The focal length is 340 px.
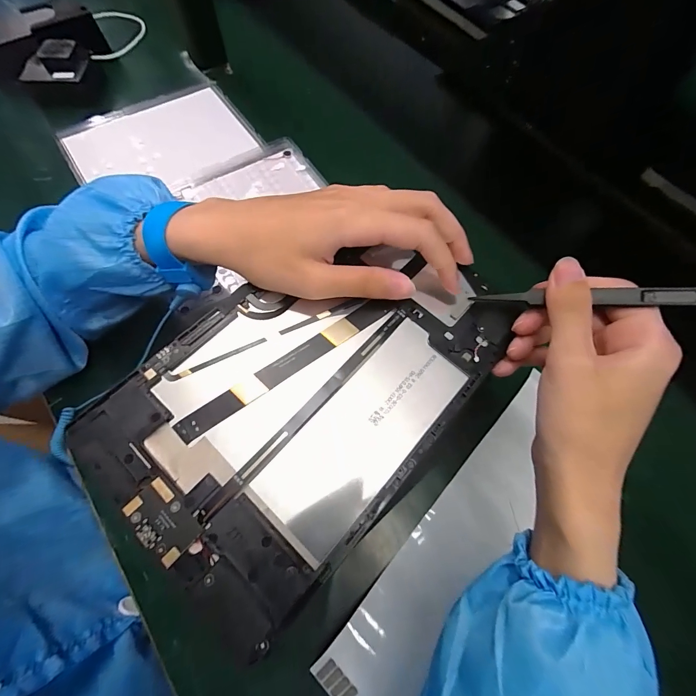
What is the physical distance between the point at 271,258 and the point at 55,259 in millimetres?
157

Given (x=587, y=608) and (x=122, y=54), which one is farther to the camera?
(x=122, y=54)

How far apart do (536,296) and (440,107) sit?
54.7 cm

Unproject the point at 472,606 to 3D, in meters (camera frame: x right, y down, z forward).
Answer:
(0.073, 0.150, 0.201)

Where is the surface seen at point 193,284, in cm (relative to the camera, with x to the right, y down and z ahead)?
(-11.1, -4.6, 25.0)

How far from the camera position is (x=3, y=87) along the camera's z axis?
49.0 centimetres

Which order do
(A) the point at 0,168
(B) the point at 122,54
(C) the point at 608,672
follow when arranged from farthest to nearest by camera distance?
1. (A) the point at 0,168
2. (B) the point at 122,54
3. (C) the point at 608,672

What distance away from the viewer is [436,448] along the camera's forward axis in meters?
0.327

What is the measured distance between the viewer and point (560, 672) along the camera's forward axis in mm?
151

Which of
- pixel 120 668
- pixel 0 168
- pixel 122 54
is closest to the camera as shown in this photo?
pixel 120 668

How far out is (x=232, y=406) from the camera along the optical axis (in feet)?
0.646

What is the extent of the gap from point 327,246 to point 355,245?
0.017m

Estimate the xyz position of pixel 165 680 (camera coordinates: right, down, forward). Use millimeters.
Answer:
(-132, 241, 260)

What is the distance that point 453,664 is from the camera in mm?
190

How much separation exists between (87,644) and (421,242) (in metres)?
0.328

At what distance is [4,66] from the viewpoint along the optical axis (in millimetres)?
477

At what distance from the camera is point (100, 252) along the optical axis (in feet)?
0.777

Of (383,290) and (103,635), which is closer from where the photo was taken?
(383,290)

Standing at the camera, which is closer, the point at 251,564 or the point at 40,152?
the point at 251,564

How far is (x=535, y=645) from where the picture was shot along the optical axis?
0.526 feet

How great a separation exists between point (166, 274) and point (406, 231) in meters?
0.170

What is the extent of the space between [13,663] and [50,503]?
0.114 m

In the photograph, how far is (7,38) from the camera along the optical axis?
1.521 feet
